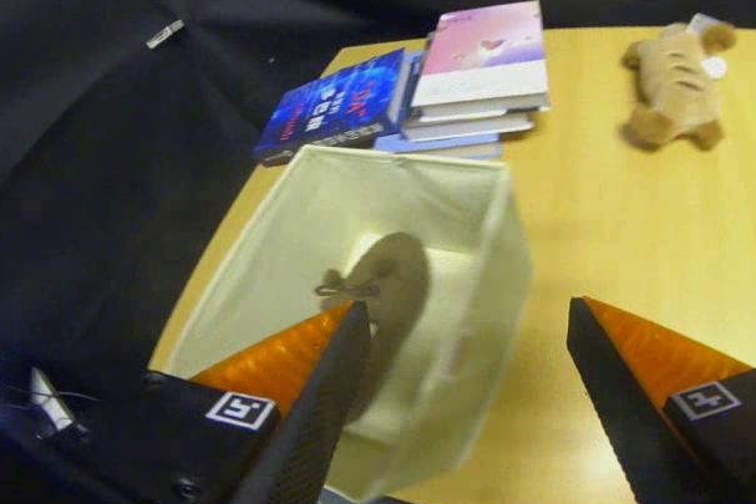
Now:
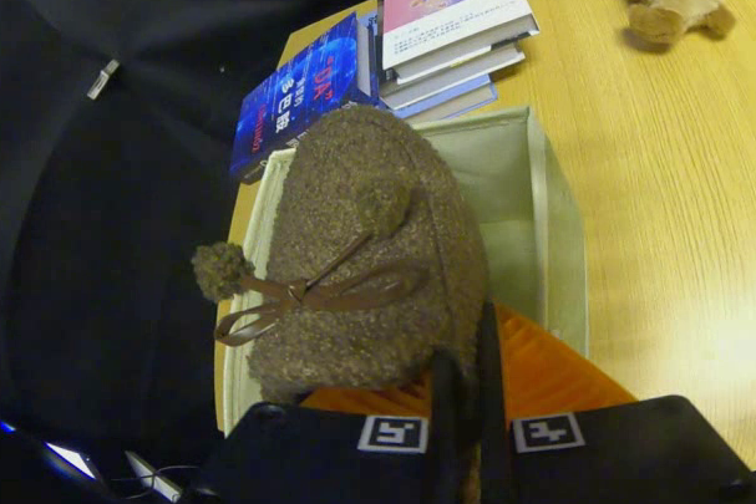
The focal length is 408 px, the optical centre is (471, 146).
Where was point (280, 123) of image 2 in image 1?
[312, 124]
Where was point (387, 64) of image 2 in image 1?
[417, 102]
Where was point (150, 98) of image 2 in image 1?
[200, 64]
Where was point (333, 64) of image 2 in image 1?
[372, 87]
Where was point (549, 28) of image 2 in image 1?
[562, 106]
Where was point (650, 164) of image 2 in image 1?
[602, 242]
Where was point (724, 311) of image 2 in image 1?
hidden
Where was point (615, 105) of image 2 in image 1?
[592, 185]
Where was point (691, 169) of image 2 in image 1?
[636, 254]
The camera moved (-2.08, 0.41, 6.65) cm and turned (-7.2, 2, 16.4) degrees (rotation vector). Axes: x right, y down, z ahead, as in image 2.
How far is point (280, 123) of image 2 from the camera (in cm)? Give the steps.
In image 1: (312, 124)
Lens distortion: too large to triangulate
Depth ≈ 49.0 cm
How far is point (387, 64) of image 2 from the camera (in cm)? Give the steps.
In image 1: (417, 102)
Lens distortion: too large to triangulate
Depth ≈ 40.3 cm
